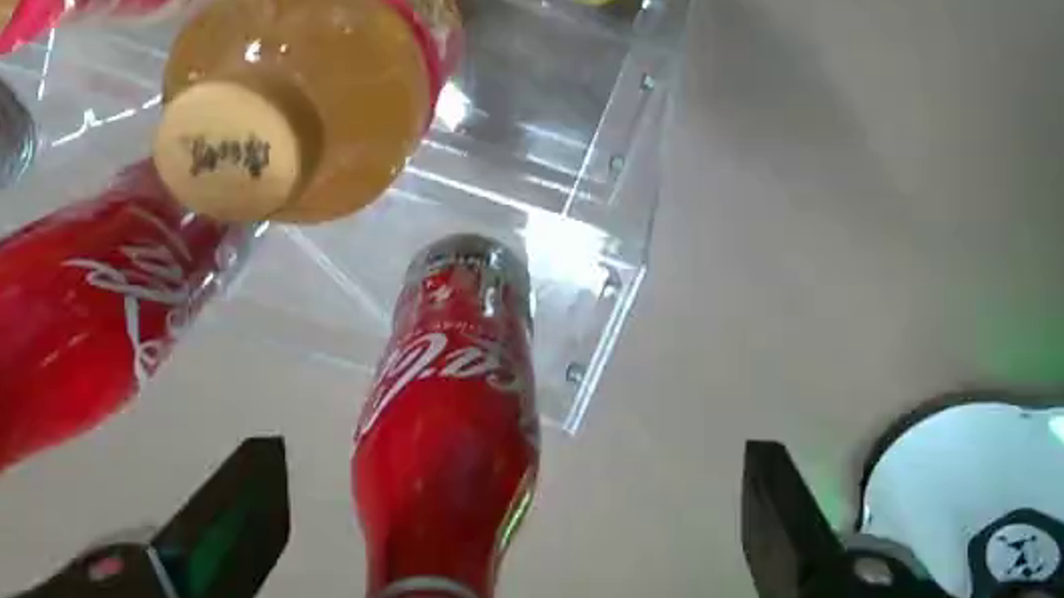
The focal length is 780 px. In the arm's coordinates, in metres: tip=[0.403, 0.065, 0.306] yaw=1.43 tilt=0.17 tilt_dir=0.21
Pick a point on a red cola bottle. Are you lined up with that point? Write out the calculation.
Red cola bottle: pixel (444, 450)
Going straight down, the gripper lands at: (523, 135)
Error right in the image ≈ -0.019 m
Error up in the image ≈ -0.020 m
Image right, in the arm's axes = (cos(yaw), sin(yaw)) = (cos(1.43), sin(1.43)) = (0.140, 0.990)
Image up, in the arm's axes = (-sin(yaw), cos(yaw)) = (-0.990, 0.140)
Move = error right · image right + error up · image up = -0.019 · (0.140, 0.990) + (-0.020) · (-0.990, 0.140) = (0.017, -0.022) m
New position = tip + move = (0.403, 0.065) + (0.017, -0.022) = (0.420, 0.043) m
Length of the move = √(0.017² + (-0.022)²) = 0.028 m
Lined up (within 0.02 m)? 0.028 ≥ 0.02, so no
